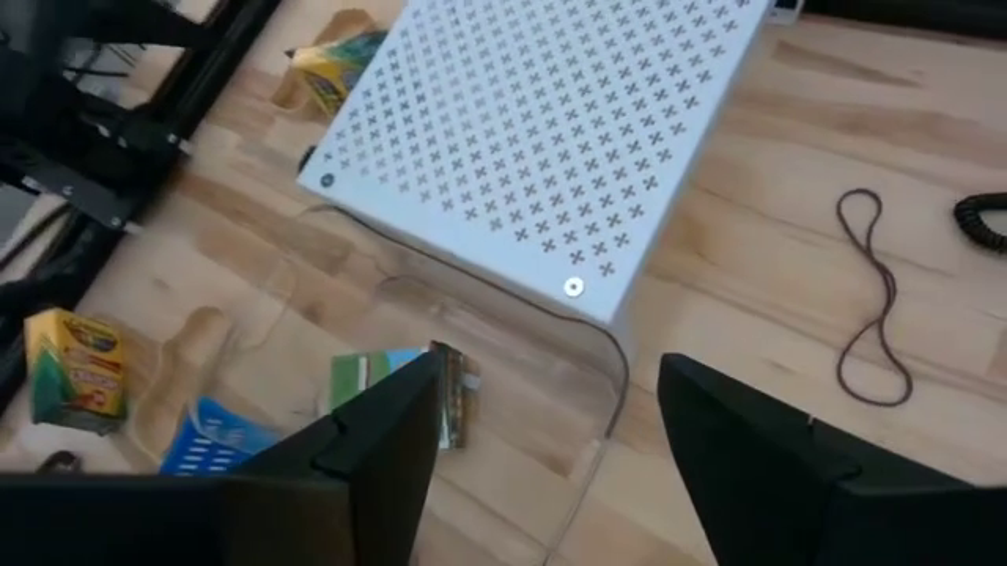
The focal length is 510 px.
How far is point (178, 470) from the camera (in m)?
0.40
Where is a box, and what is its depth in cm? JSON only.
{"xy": [71, 343], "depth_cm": 46.0}
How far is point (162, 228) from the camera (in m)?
0.56
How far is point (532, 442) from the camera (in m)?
0.36
